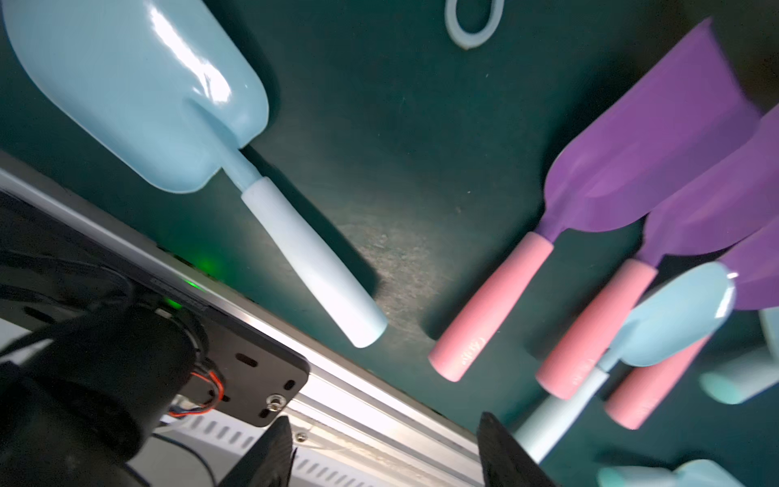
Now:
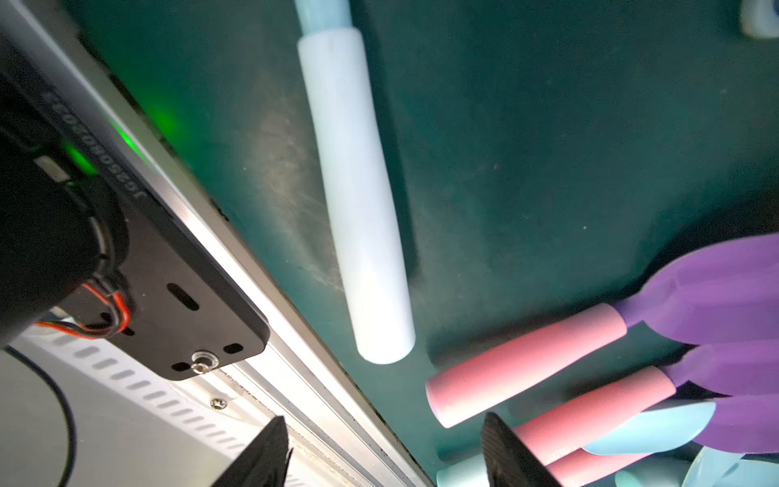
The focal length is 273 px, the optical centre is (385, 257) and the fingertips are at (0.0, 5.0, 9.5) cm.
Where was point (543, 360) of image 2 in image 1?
[501, 298]
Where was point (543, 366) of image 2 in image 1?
[504, 302]
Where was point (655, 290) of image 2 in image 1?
[558, 203]
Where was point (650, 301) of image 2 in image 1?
[554, 212]
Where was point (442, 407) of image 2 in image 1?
[444, 367]
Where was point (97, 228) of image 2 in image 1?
[189, 334]
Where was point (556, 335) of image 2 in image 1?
[503, 275]
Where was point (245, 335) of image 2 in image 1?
[293, 372]
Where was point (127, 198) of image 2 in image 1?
[199, 313]
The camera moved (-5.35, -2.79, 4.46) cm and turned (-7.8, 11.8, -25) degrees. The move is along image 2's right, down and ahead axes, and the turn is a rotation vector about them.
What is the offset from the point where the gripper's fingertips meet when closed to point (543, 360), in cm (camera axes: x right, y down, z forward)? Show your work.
Same point in image 1: (501, 298)
Lens distortion: small
Corrected for the turn = (501, 298) rotated by (7.8, -11.8, 25) degrees = (421, 290)
Shift in x = 421 - 543 = -122 px
Pixels from centre = 421 - 385 = 36 px
Depth = (focal length · move right - pixels from centre · move ahead) / shift = (273 · (-5.35) - 36 · 4.46) / (-122) = (-1460.55 - 160.56) / (-122) = -1621.11 / (-122) = 13.3 cm
Right of the camera ≈ 7.7 cm
Down from the camera ≈ 4.6 cm
From the fingertips = (right, down, depth) - fingertips = (7.7, 4.6, 13.3) - (0.0, 5.0, 9.5) = (7.7, -0.4, 3.8) cm
Is that point where the fingertips would close? no
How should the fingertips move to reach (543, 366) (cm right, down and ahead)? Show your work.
Same point in image 1: (504, 302)
Lens distortion: small
Corrected for the turn = (504, 302) rotated by (7.8, -11.8, 25) degrees = (422, 295)
Shift in x = 422 - 543 = -121 px
Pixels from centre = 422 - 385 = 37 px
Depth = (focal length · move right - pixels from centre · move ahead) / shift = (273 · (-5.35) - 37 · 4.46) / (-121) = (-1460.55 - 165.02) / (-121) = -1625.57 / (-121) = 13.4 cm
Right of the camera ≈ 7.8 cm
Down from the camera ≈ 5.0 cm
From the fingertips = (right, down, depth) - fingertips = (7.8, 5.0, 13.4) - (0.0, 5.0, 9.5) = (7.8, 0.0, 3.9) cm
Is that point where the fingertips would close? no
